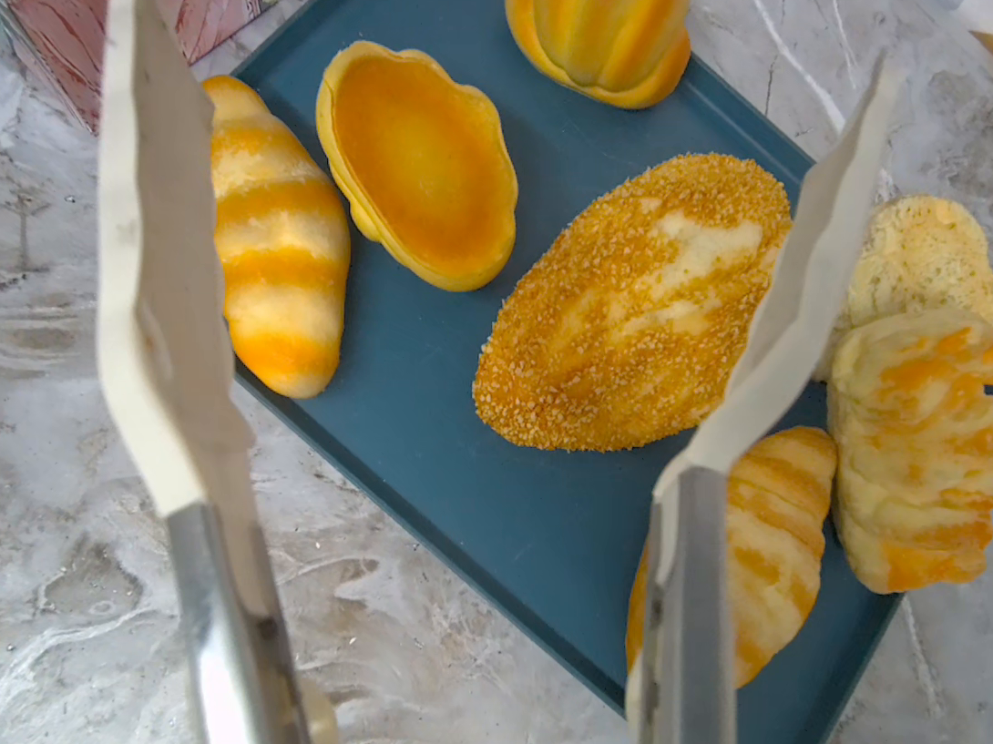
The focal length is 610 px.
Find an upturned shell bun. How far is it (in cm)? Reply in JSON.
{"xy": [422, 165], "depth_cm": 24.0}
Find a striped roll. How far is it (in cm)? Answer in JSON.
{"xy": [279, 235], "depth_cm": 24.0}
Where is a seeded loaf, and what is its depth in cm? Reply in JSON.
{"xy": [634, 301], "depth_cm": 23.5}
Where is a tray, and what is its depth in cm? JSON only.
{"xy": [484, 499], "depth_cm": 27.2}
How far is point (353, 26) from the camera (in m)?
0.300
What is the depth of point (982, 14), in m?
0.393
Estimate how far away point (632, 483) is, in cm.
28.3
